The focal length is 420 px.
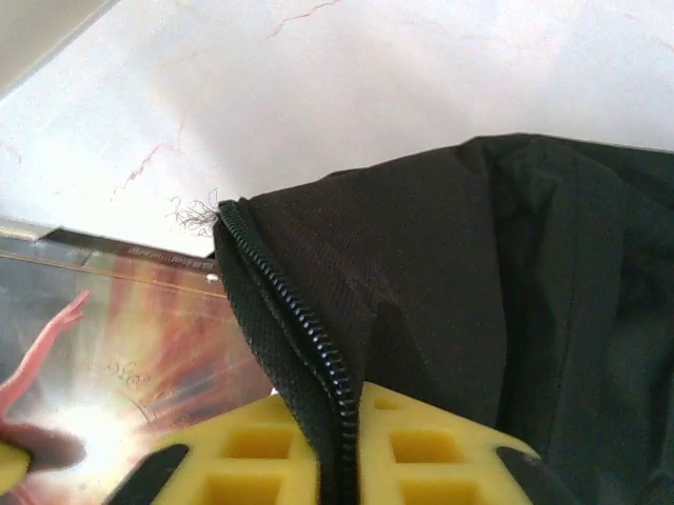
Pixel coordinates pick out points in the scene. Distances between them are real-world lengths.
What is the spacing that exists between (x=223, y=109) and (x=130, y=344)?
1.124 feet

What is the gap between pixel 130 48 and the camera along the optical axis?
0.459 meters

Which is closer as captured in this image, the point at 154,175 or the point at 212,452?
the point at 212,452

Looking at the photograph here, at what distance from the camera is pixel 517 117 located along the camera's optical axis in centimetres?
36.4

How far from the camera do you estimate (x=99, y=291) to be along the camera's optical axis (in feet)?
0.396

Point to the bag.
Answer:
(474,274)

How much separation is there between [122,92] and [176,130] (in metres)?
0.088

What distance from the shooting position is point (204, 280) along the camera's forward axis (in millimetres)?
125

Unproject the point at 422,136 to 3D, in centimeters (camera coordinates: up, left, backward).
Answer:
(10.6, -8.0, -37.6)

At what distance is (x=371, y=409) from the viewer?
0.249 feet

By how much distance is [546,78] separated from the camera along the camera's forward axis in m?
0.368

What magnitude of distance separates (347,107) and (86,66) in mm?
310

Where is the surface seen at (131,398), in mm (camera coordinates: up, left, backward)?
(-48, 68, -136)

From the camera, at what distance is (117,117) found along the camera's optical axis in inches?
17.42

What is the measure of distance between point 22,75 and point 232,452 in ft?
1.983

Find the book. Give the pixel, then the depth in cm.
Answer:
(117, 337), 12.7 cm

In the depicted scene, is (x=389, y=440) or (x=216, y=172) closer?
(x=389, y=440)

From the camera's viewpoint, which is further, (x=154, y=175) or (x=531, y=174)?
(x=154, y=175)

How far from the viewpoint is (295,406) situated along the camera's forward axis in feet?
0.230
